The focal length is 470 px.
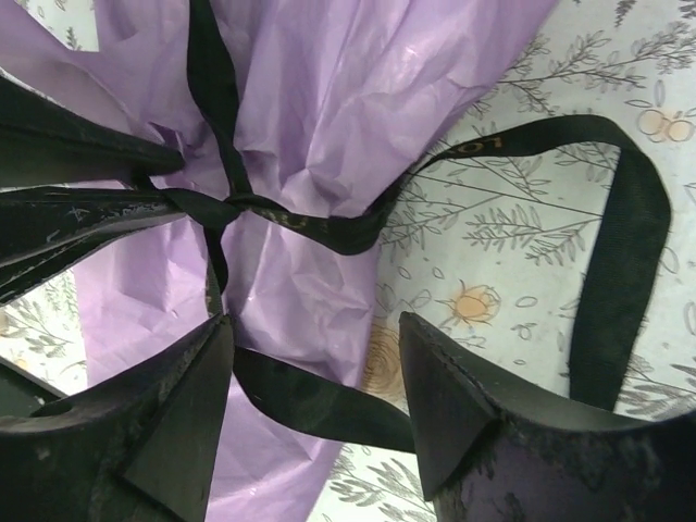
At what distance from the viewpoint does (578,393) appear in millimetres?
207

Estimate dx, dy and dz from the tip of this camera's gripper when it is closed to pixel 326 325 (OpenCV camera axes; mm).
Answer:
(2, 7, 44)

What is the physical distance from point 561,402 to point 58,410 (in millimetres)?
84

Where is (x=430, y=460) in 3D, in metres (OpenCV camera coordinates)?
(0.019, 0.047, 0.111)

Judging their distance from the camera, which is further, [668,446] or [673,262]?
[673,262]

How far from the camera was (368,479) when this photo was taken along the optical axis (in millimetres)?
240

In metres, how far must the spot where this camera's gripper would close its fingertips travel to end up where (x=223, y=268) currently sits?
0.06

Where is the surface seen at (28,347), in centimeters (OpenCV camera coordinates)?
(-21.8, 5.9, 30.4)

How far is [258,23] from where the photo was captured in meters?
0.19

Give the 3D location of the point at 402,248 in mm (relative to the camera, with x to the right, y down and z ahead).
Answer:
(25, -6, 223)

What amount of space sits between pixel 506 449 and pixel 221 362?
0.09m

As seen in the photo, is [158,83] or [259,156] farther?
[158,83]

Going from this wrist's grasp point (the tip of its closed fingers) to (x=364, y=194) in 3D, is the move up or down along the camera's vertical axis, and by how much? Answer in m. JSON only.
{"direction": "up", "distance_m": 0.043}

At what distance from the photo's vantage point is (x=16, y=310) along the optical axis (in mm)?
303

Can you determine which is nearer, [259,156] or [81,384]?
[259,156]

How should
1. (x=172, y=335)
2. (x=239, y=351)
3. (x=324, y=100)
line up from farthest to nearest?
(x=172, y=335) → (x=239, y=351) → (x=324, y=100)

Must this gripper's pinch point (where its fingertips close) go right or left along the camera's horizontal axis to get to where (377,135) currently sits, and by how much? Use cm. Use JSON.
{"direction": "right", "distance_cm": 2.1}

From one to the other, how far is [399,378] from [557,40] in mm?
162

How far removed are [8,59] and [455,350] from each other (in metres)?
0.22

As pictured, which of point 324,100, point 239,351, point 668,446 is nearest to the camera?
point 668,446

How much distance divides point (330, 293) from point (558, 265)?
9.8 centimetres

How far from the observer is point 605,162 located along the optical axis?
196 mm

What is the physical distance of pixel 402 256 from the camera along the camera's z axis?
223 millimetres

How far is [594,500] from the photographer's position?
52 mm

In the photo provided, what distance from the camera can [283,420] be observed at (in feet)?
0.65

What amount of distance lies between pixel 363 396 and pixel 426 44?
136 millimetres

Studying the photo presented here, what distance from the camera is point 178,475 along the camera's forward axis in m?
0.09
